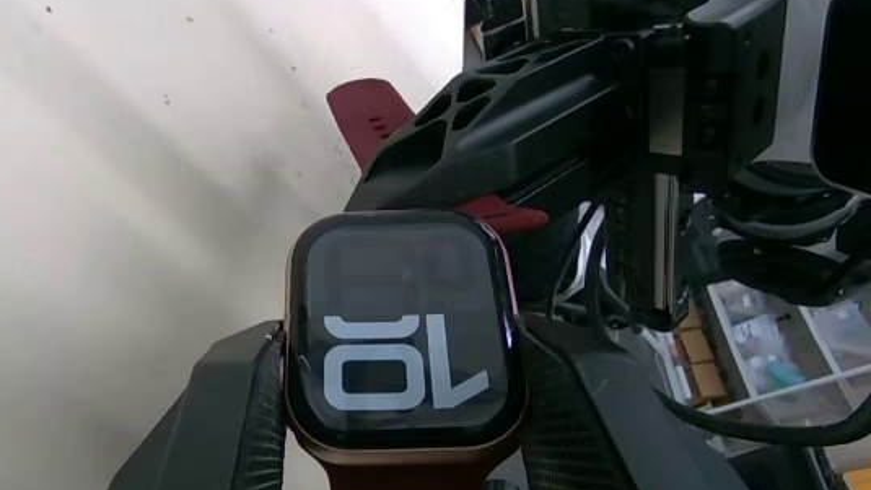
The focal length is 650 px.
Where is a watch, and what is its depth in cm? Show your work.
Location: (406, 389)
Endpoints: (298, 438), (518, 438)
Apparent span = 518 - 298 = 220 px
Actual span ≈ 2.9 cm
Depth = focal length * actual span / apparent span = 650 * 2.9 / 220 = 8.6 cm
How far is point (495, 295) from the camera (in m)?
0.094
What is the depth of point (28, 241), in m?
0.133
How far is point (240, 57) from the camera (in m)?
0.220
